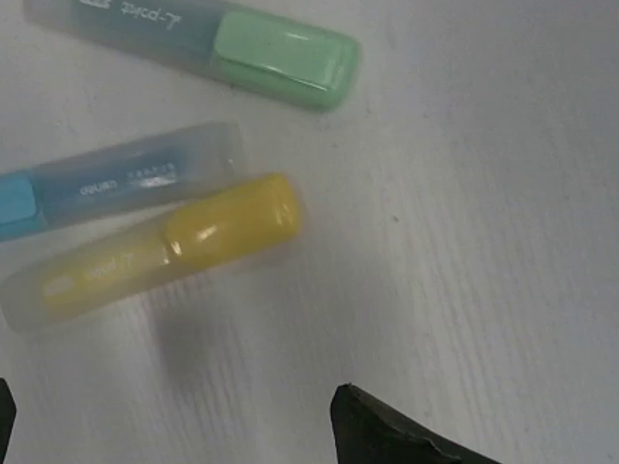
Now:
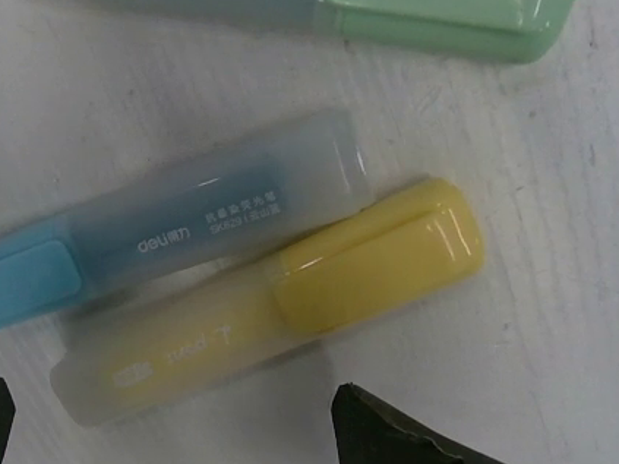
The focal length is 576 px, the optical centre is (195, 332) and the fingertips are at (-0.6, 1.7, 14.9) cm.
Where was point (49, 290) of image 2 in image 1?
[12, 213]
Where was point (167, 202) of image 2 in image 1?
[105, 163]
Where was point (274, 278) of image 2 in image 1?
[168, 222]
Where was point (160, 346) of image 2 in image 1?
[82, 265]
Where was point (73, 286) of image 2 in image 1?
[30, 211]
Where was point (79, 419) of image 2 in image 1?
[12, 325]
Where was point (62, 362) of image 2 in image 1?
[6, 280]
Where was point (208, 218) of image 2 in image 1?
[129, 175]
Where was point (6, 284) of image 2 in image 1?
out of view
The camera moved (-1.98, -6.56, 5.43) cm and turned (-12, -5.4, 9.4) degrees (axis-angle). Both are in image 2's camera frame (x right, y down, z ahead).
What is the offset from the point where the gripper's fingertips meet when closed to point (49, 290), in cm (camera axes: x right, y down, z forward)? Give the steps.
In image 1: (12, 213)
Lens distortion: small
Corrected for the turn = (12, 213) rotated by (12, 5.4, -9.4) degrees = (33, 115)
Disparity in y = 115 - 290 = -175 px
Pixels from centre = 115 - 332 = -217 px
Depth = (focal length * move down - pixels from centre * move ahead) / disparity = (576 * (-6.56) - (-217) * 5.43) / (-175) = (-3778.56 - (-1178.31)) / (-175) = -2600.25 / (-175) = 14.9 cm
Right of the camera = (x - centre x) * depth / focal length = (49 - 195) * 14.9 / 576 = -3.8 cm
Down from the camera = (y - centre y) * depth / focal length = (290 - 332) * 14.9 / 576 = -1.1 cm
From the fingertips = (right, down, depth) - fingertips = (-3.8, -1.1, 14.9) - (-0.6, 1.7, 14.9) = (-3.2, -2.8, 0.0) cm
Would the fingertips close on that exact spot? no
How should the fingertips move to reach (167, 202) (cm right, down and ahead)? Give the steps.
In image 1: (105, 163)
Lens distortion: small
Corrected for the turn = (105, 163) rotated by (12, 5.4, -9.4) degrees = (116, 39)
Disparity in y = 39 - 202 = -163 px
Pixels from centre = 39 - 332 = -293 px
Depth = (focal length * move down - pixels from centre * move ahead) / disparity = (576 * (-6.56) - (-293) * 5.43) / (-163) = (-3778.56 - (-1590.99)) / (-163) = -2187.57 / (-163) = 13.4 cm
Right of the camera = (x - centre x) * depth / focal length = (167 - 195) * 13.4 / 576 = -0.7 cm
Down from the camera = (y - centre y) * depth / focal length = (202 - 332) * 13.4 / 576 = -3.0 cm
From the fingertips = (right, down, depth) - fingertips = (-0.7, -3.0, 13.4) - (-0.6, 1.7, 14.9) = (-0.1, -4.7, -1.5) cm
Would the fingertips close on that exact spot? no
